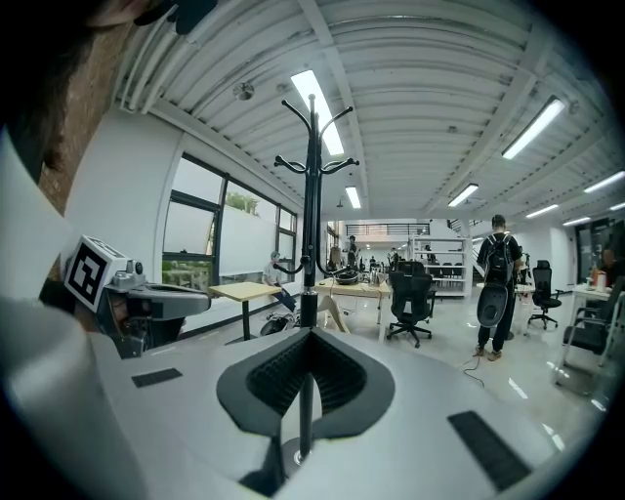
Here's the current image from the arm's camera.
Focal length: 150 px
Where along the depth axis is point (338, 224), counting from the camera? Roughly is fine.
Estimated at 5.00 meters.
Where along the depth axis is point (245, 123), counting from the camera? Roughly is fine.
Estimated at 1.55 meters.
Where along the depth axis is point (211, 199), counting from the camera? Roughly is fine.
Estimated at 2.04 meters.
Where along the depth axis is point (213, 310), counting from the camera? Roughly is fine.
Estimated at 1.94 meters.
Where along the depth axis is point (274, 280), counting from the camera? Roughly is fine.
Estimated at 3.14 meters.
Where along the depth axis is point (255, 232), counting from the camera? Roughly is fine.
Estimated at 2.94 meters.
